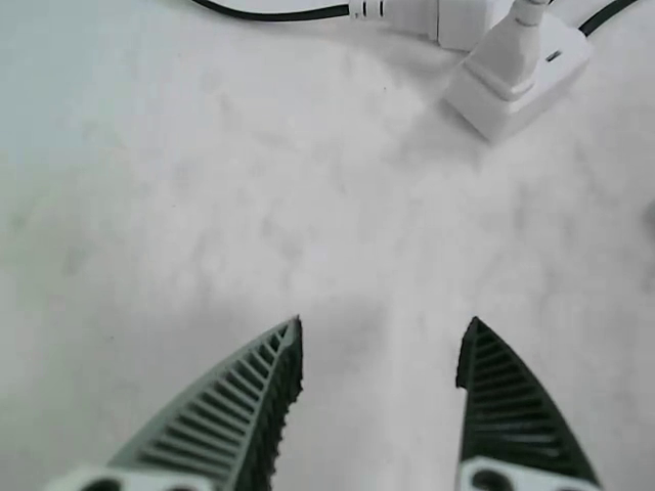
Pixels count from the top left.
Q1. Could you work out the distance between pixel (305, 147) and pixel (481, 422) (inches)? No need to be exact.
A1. I get 5 in.

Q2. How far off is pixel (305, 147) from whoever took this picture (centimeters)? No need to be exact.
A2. The camera is 19 cm from pixel (305, 147).

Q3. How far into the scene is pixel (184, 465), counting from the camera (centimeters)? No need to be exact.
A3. It's roughly 8 cm from the lens.

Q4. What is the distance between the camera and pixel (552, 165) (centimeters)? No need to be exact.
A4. 18 cm.

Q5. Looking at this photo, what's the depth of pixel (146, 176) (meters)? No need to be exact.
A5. I'd say 0.19 m.

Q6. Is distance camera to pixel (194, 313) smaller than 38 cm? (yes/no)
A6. yes

